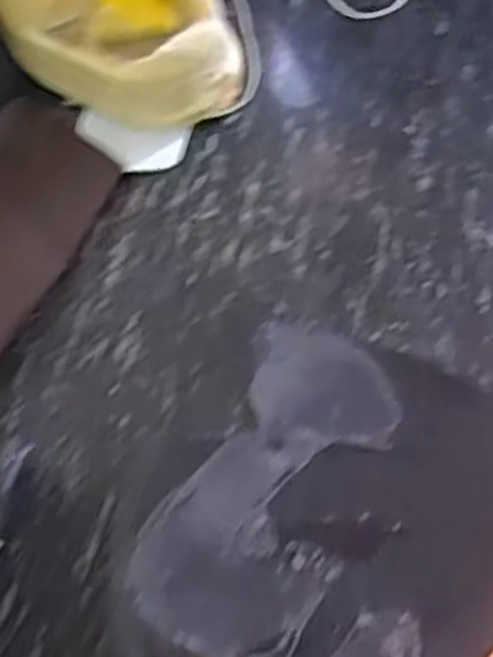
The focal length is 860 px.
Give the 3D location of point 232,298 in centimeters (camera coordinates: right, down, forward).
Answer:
(-0.6, -1.5, 40.7)

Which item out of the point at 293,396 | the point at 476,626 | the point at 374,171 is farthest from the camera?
the point at 374,171

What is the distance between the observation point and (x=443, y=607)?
324mm

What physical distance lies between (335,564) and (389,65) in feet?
0.90

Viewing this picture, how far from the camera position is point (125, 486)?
369mm

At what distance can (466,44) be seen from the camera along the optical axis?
46.7 cm

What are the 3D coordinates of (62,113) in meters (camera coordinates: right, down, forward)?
(-0.101, -0.120, 0.476)

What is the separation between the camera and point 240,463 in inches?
14.20

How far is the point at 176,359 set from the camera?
0.40m

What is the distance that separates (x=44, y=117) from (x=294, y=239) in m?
0.16

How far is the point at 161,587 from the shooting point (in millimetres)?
339

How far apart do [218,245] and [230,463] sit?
0.372ft

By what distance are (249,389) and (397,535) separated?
88 mm

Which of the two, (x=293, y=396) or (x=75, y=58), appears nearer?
(x=293, y=396)

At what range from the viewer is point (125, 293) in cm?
41.9

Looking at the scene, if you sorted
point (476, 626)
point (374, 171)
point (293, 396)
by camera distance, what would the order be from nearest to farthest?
point (476, 626) → point (293, 396) → point (374, 171)

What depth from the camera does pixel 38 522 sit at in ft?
1.21

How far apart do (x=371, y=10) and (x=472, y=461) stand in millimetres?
283

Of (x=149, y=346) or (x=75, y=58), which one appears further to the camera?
(x=75, y=58)

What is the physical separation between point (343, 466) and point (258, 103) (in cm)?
21.5

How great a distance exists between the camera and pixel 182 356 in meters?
0.40

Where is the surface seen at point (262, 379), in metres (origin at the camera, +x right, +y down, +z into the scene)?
(0.008, 0.021, 0.382)

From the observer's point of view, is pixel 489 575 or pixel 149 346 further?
pixel 149 346
